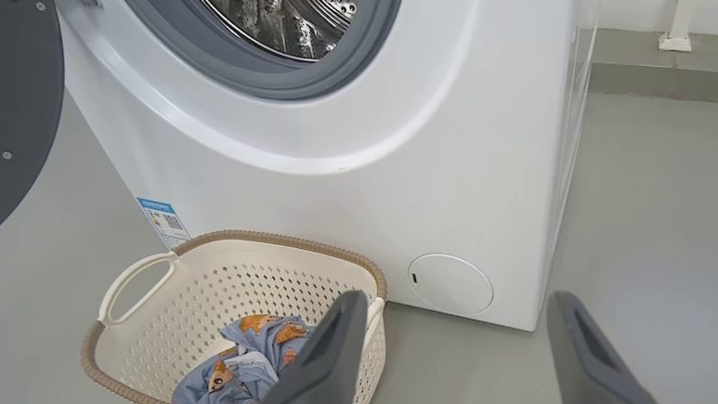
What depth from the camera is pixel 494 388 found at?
0.479m

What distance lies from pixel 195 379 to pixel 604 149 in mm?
741

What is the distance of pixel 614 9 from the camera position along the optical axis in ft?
3.282

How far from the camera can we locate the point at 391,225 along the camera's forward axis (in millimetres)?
494

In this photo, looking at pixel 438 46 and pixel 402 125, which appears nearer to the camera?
pixel 438 46

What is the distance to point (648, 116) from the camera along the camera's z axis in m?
0.852

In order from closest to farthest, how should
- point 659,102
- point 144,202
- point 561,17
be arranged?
1. point 561,17
2. point 144,202
3. point 659,102

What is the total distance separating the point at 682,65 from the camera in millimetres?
863

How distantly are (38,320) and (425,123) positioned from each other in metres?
0.651

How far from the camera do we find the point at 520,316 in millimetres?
493

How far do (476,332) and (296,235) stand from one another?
0.822ft

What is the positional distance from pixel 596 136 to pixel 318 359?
0.892m

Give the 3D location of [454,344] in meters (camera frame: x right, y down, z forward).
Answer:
(0.115, 0.172, 0.536)

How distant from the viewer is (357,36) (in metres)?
0.387

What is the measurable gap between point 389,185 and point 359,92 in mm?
93

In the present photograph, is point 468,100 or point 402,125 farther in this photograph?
point 402,125

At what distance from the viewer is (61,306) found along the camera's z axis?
0.732 metres

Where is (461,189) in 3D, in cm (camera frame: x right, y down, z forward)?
(9.5, -1.2, 42.0)

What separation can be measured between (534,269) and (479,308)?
10.4cm

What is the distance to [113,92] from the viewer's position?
55.2cm

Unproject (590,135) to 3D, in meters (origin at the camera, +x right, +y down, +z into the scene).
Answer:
(0.447, -0.133, 0.836)

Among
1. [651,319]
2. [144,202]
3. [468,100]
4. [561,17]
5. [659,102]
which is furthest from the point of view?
[659,102]
